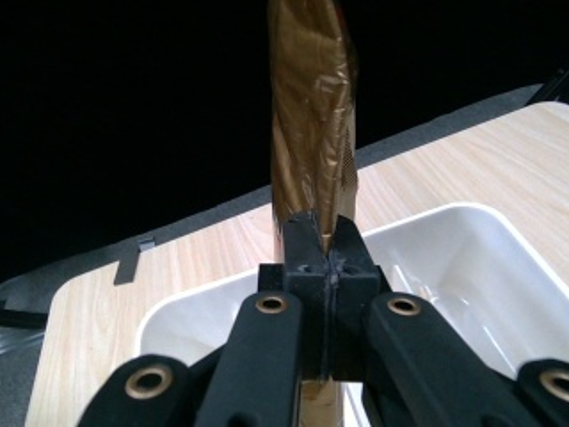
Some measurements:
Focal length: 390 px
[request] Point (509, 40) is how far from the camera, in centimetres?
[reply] 116.6 centimetres
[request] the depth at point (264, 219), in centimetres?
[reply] 41.8 centimetres
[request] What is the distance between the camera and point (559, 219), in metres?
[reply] 0.331 metres
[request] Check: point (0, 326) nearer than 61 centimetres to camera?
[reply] nope
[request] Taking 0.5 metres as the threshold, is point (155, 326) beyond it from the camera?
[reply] nope
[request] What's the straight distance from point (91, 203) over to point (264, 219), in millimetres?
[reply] 845 millimetres
